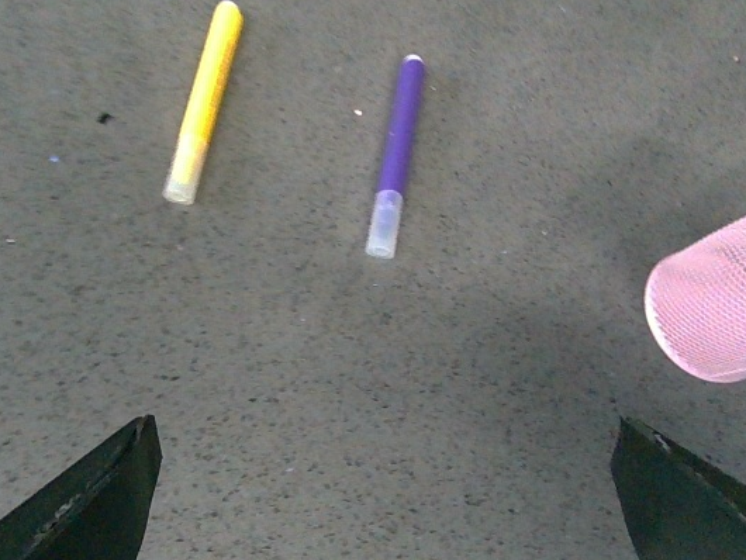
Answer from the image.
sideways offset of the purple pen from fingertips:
2.9 cm right
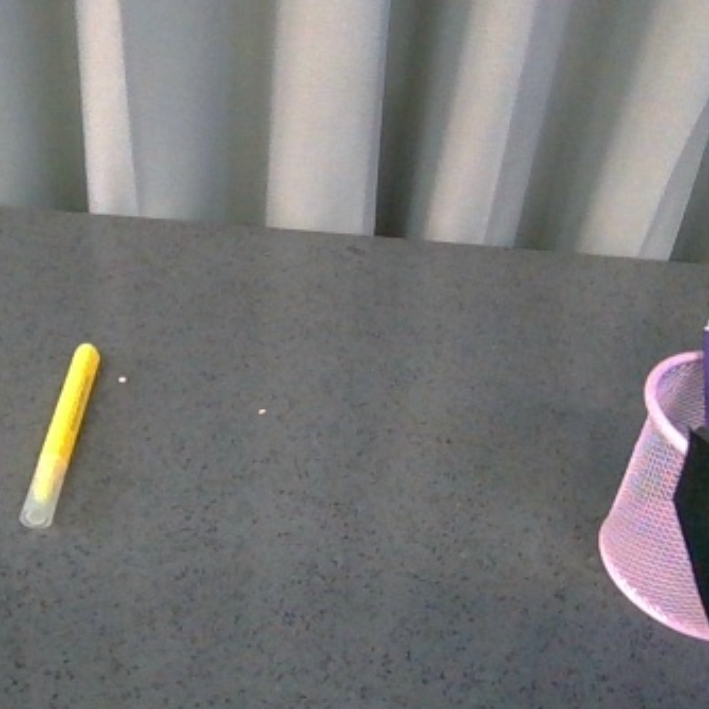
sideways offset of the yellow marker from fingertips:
10.9 cm left
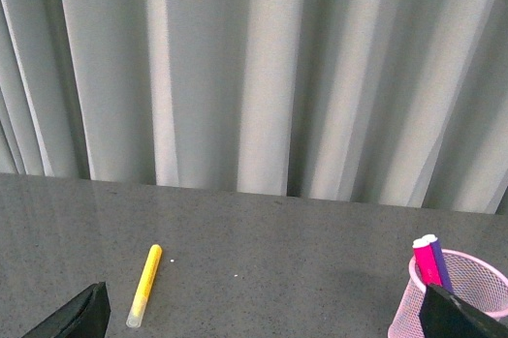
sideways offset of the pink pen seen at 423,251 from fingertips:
16.2 cm right
